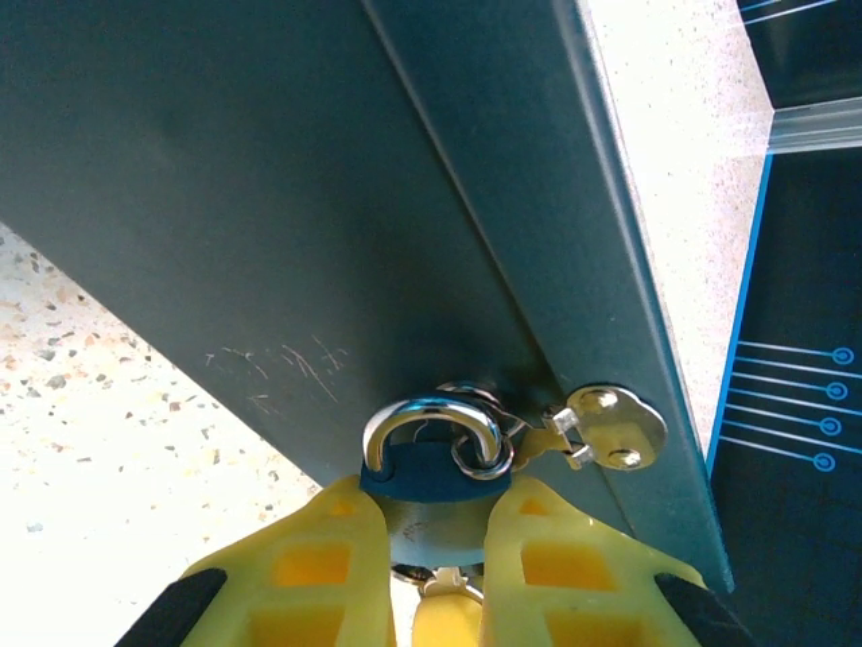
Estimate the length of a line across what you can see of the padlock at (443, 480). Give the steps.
Physical span ≈ 2.4 cm
Opposite edges: (360, 473), (508, 486)
Span in pixels = √((508 - 360)² + (486 - 473)²) = 149 px
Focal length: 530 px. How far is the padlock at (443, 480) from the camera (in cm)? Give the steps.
Depth = focal length × physical span / span in pixels = 530 × 2.4 / 149 = 8.5 cm
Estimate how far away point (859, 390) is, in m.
0.52
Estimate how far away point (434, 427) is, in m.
0.09
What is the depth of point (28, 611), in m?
0.13
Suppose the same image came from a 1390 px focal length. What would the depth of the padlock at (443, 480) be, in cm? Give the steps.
Depth = focal length × physical span / span in pixels = 1390 × 2.4 / 149 = 22.4 cm
